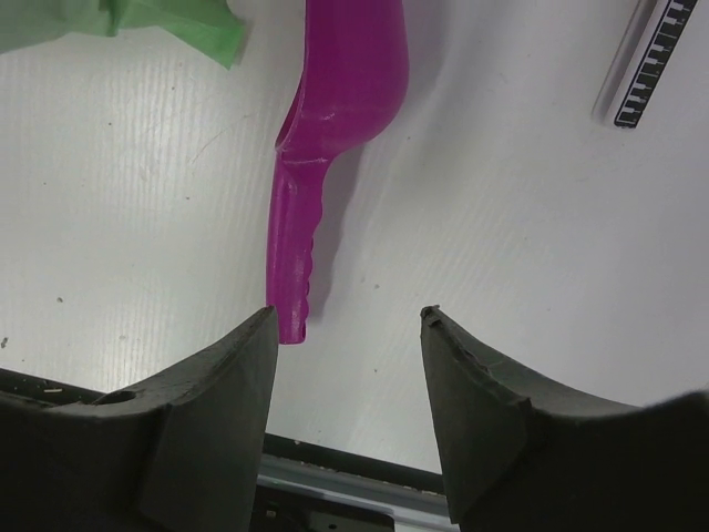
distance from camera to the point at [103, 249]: 24 centimetres
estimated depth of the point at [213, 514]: 8 centimetres
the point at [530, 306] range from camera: 25 centimetres
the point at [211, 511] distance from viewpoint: 8 centimetres
